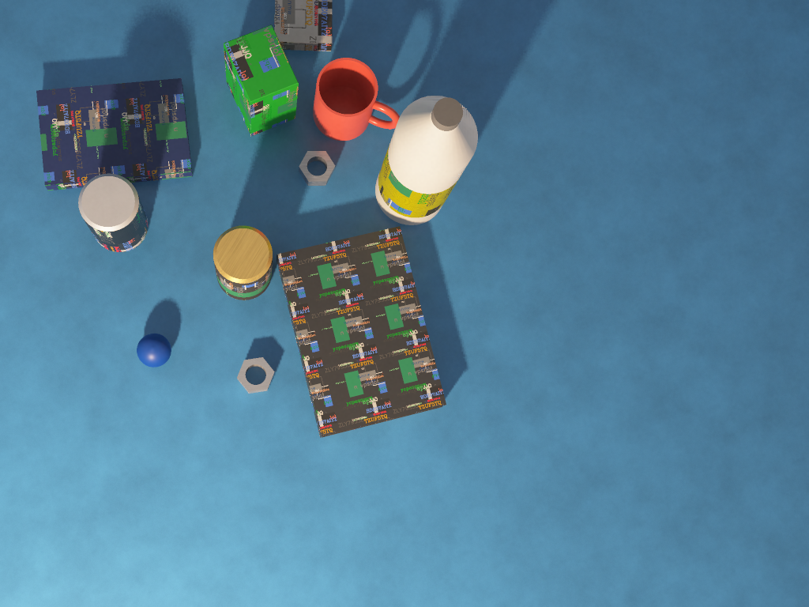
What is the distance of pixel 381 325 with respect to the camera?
1448 mm

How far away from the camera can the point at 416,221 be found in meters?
1.491

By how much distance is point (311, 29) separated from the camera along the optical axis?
150.7 cm

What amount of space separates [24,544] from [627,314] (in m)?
0.772

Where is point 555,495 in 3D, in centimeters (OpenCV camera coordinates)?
(18.3, 23.3, 147.4)

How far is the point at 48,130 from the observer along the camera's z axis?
1.451 meters

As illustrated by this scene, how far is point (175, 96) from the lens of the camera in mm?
1476

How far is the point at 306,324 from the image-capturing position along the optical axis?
1.437 m

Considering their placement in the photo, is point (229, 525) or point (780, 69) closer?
point (229, 525)

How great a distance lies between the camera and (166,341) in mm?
1421

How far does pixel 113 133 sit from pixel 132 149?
30 millimetres

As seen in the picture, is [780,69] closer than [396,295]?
No

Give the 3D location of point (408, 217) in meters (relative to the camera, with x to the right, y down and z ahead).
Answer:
(0.004, -0.104, 1.471)

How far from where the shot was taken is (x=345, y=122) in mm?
1444

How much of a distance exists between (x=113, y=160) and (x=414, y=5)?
0.430m

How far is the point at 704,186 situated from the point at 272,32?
23.02 inches

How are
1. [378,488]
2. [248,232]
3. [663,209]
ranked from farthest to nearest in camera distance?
[663,209]
[378,488]
[248,232]
